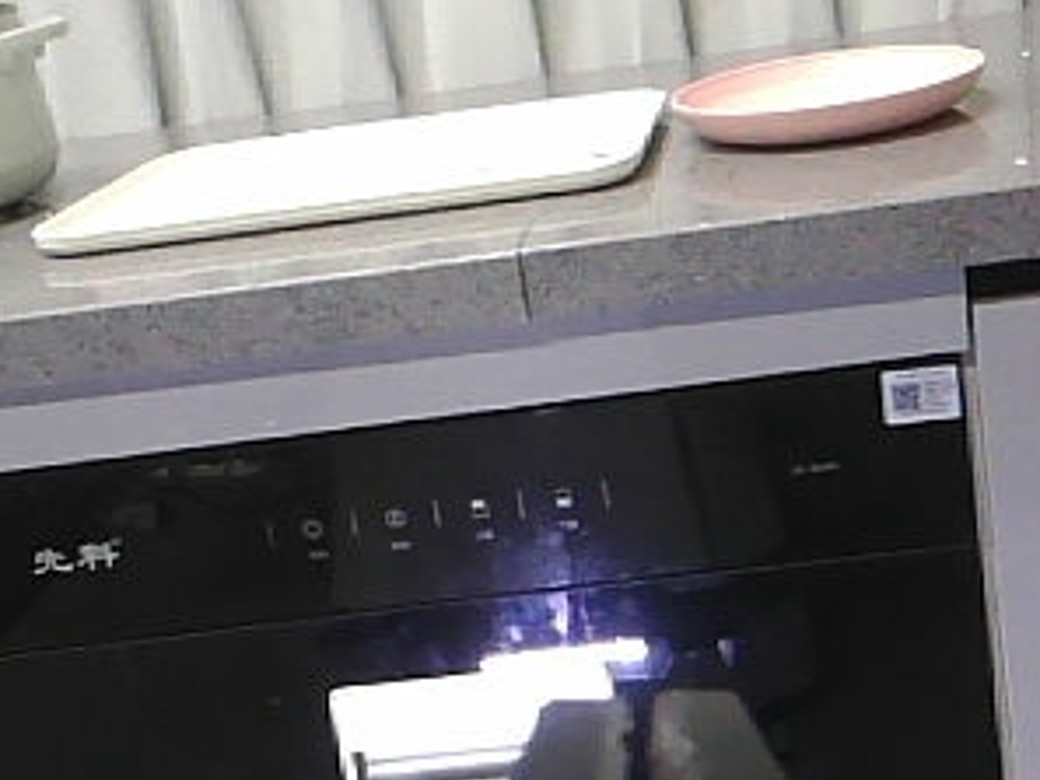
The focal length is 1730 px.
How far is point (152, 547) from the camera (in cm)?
97.6
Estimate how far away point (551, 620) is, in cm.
97.8
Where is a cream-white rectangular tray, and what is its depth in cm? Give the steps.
Position in the image: (243, 201)
Edges: (68, 208), (651, 132)
Size in the image = √((651 - 68)² + (208 - 132)²) = 588 px
Physical size ≈ 38.6 cm
Distance = focal length × physical size / size in the image = 1730 × 38.6 / 588 = 113.6 cm
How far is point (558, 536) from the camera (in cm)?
96.0
